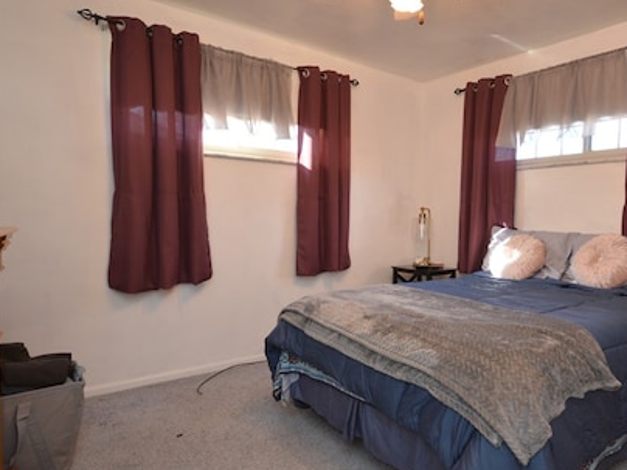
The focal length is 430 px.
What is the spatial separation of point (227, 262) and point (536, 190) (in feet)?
8.02

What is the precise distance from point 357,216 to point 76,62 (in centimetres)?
224

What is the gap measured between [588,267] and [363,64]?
2509 mm

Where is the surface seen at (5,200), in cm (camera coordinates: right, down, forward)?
(-164, -18, 262)

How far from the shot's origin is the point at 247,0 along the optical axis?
2.81m

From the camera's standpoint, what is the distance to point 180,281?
3.03 meters

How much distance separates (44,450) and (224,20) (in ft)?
8.95

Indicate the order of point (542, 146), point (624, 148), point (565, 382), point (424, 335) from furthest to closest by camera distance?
point (542, 146), point (624, 148), point (424, 335), point (565, 382)

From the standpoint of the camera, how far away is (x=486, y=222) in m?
3.45

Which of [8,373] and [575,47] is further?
[575,47]

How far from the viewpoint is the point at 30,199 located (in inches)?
105

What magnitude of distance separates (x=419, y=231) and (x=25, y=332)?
3124 millimetres

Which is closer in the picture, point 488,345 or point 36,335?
point 488,345

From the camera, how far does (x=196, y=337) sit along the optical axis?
10.3 ft

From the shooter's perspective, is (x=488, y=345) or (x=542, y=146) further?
(x=542, y=146)

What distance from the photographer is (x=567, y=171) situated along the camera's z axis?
2.96 metres

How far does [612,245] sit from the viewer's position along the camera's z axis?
7.84ft

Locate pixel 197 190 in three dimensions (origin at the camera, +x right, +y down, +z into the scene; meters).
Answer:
(-0.74, -0.29, 3.00)

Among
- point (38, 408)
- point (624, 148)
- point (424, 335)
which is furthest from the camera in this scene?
point (624, 148)

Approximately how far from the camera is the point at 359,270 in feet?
12.7

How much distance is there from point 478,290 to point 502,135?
1566 mm

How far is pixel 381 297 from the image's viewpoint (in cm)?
220

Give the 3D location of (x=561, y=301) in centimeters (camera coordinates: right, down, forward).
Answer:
(132, 36, 208)
